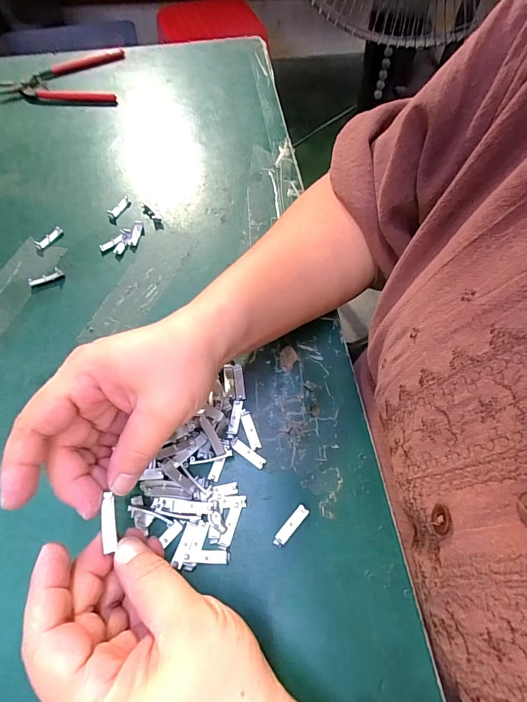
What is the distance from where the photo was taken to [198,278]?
1.122 feet

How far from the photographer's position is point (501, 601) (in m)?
0.142

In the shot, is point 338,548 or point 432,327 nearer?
point 432,327

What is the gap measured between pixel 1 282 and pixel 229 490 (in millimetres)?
276

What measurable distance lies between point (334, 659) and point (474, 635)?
97 millimetres

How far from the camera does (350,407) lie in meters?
0.284

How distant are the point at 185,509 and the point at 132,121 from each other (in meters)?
0.443

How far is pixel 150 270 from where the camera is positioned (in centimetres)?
34.6

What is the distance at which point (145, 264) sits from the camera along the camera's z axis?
350 mm

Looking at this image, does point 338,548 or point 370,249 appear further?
point 370,249

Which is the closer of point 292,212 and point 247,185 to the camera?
point 292,212

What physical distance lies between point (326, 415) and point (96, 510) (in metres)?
0.160

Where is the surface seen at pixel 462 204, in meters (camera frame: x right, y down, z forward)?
(0.104, -0.076, 0.199)

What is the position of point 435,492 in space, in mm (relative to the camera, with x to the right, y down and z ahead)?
(80, 66, 177)

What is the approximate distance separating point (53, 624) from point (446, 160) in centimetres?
29.2

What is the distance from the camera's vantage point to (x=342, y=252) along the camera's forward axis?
273 mm

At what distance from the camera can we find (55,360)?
306 mm

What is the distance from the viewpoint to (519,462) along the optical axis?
15.4cm

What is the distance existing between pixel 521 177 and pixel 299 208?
0.156m

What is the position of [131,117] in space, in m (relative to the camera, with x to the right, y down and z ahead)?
(-0.158, -0.280, 0.456)

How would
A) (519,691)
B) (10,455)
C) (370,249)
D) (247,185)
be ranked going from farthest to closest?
(247,185) → (370,249) → (10,455) → (519,691)

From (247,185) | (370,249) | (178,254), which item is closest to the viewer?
(370,249)

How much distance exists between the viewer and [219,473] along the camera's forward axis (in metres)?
0.260
